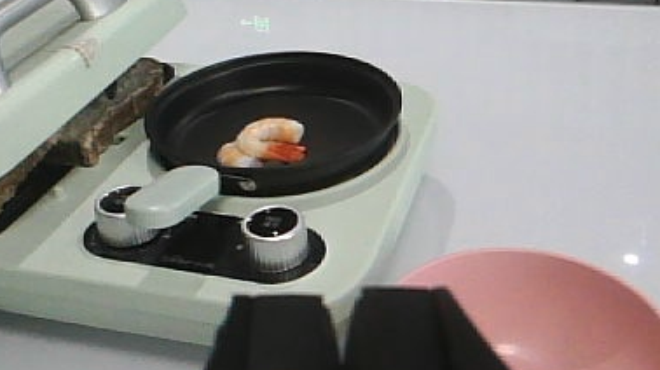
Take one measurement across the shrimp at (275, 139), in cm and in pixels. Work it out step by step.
True size ≈ 4.0 cm
Endpoints: (236, 139), (301, 139)
Size in pixels = 301 - 236 = 65 px
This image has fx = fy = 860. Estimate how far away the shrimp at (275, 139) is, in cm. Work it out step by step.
Distance = focal length × true size / size in pixels = 860 × 4.0 / 65 = 52.9 cm
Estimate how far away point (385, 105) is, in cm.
55.5
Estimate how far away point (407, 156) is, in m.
0.516
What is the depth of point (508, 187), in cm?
58.6
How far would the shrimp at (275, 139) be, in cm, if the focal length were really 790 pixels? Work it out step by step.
Distance = focal length × true size / size in pixels = 790 × 4.0 / 65 = 48.6 cm
